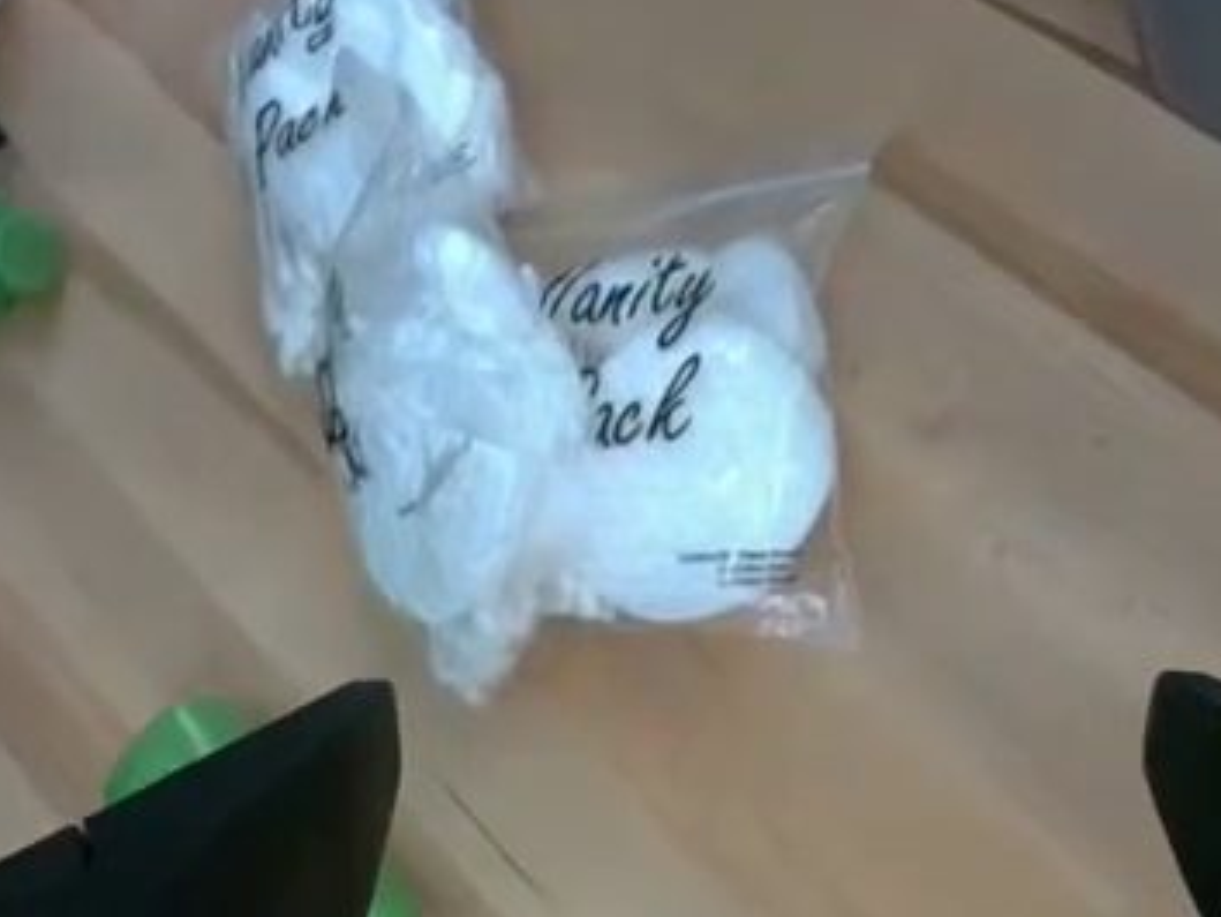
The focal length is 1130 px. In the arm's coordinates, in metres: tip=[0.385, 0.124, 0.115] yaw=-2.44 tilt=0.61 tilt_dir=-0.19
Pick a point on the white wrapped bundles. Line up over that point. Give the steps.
White wrapped bundles: at (530, 420)
Where the gripper would land: (1003, 705)
Offset right in the picture ≈ -0.075 m
Offset up in the picture ≈ 0.053 m
Picture right, in the arm's axes = (cos(yaw), sin(yaw)) = (cos(-2.44), sin(-2.44)) = (-0.764, -0.645)
Picture up, in the arm's axes = (-sin(yaw), cos(yaw)) = (0.645, -0.764)
Move = offset right × picture right + offset up × picture up = -0.075 × (-0.764, -0.645) + 0.053 × (0.645, -0.764) = (0.091, 0.008) m
Goal = tip + move = (0.385, 0.124) + (0.091, 0.008) = (0.476, 0.132) m
Length of the move = √(0.091² + 0.008²) = 0.091 m
Lined up to begin with (within 0.02 m)? 0.091 ≥ 0.02, so no
